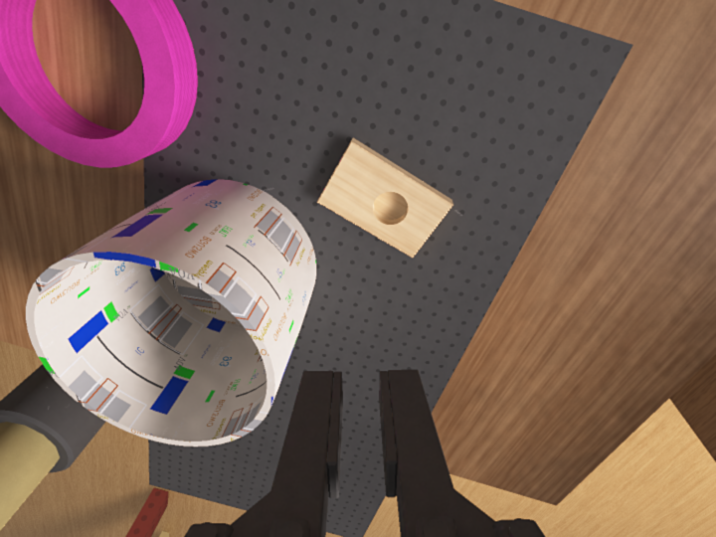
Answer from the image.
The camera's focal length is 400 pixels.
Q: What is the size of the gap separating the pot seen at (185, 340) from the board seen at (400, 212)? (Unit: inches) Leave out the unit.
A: 0.8
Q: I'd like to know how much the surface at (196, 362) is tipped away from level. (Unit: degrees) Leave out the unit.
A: 89
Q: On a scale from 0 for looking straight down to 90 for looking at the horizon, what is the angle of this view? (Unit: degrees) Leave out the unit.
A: 30
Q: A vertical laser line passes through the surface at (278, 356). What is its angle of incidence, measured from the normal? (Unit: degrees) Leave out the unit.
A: 90
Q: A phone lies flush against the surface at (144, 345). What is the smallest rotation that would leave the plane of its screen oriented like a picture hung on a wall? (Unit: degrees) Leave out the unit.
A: 1
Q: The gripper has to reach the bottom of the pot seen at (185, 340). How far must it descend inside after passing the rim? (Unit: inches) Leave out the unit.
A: 3.8
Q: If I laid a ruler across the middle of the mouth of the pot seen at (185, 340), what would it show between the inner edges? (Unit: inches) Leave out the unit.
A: 4.3
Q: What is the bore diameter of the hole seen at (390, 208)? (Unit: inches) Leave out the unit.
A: 0.8
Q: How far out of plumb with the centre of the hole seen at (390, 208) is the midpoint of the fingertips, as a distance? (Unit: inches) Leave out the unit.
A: 0.2
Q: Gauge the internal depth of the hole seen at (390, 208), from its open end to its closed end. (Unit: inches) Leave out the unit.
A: 0.3
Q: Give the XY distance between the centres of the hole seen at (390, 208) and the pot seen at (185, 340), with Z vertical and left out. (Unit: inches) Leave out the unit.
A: 4.5
